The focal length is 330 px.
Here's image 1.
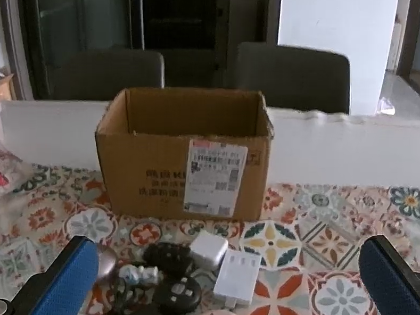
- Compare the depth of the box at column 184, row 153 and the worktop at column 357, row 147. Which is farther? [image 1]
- The worktop.
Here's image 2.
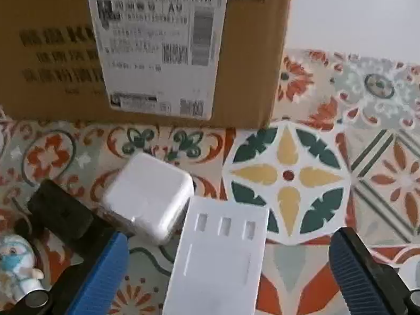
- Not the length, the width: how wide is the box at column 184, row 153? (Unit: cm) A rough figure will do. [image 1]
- 24 cm.
